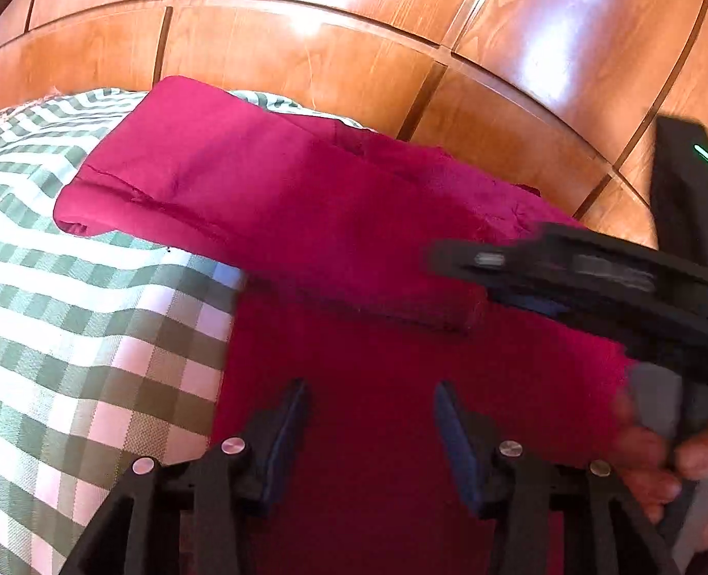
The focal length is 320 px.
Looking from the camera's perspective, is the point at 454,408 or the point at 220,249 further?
the point at 220,249

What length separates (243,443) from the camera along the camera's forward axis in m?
0.072

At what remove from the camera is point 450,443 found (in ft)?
0.293

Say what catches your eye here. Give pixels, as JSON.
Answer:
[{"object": "pink cloth", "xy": [317, 213]}]

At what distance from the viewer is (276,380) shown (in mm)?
121

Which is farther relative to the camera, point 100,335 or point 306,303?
point 306,303

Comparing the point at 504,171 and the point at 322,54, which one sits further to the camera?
the point at 504,171

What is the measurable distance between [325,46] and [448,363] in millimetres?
417

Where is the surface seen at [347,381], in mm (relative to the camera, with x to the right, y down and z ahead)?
(-3, 40, 131)

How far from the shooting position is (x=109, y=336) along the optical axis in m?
0.101

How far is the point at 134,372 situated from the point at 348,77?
429mm

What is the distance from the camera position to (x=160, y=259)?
0.136 meters

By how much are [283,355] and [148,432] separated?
6.6 centimetres

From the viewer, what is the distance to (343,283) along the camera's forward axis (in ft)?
0.516

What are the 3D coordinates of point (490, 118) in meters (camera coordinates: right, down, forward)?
(0.207, -0.267, 0.403)

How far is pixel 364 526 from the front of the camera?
0.289ft

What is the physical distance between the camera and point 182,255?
14.2 centimetres

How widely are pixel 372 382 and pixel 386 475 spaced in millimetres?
42
